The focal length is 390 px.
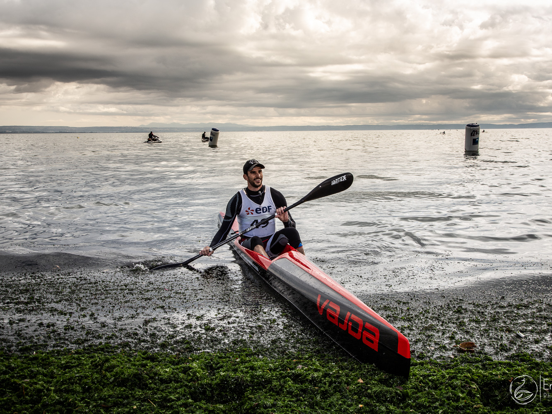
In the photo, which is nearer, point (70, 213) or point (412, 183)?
point (70, 213)

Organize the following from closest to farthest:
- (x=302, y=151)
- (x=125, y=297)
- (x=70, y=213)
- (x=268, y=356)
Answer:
(x=268, y=356), (x=125, y=297), (x=70, y=213), (x=302, y=151)

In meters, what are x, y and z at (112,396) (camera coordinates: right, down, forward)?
(-1.13, 1.32, 2.72)

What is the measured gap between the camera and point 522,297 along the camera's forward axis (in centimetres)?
466

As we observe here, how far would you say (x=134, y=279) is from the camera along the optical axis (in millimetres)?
5835

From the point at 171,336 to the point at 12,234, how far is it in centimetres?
686

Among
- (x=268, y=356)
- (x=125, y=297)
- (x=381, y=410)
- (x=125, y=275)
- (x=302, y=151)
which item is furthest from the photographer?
(x=302, y=151)

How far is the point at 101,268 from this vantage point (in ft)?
20.8

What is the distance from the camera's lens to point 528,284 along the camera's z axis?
5.11m

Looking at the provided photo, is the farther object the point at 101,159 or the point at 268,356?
the point at 101,159

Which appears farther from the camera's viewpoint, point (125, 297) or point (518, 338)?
point (125, 297)

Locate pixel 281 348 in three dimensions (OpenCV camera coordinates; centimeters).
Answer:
(6, 133, 361)

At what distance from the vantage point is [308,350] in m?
3.57

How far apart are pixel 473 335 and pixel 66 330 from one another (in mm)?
4081

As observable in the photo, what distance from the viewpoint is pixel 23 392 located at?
105 inches

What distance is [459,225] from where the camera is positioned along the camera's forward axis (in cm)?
876

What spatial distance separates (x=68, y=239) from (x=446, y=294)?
7.52m

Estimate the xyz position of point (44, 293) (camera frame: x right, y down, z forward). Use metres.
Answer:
(-3.01, 1.13, 5.14)

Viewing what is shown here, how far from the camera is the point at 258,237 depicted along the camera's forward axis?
243 inches

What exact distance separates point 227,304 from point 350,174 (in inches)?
114

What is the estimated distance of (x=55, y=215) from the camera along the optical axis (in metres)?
10.8

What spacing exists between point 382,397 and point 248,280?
3.31 m

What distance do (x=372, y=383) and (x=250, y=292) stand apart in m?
2.54
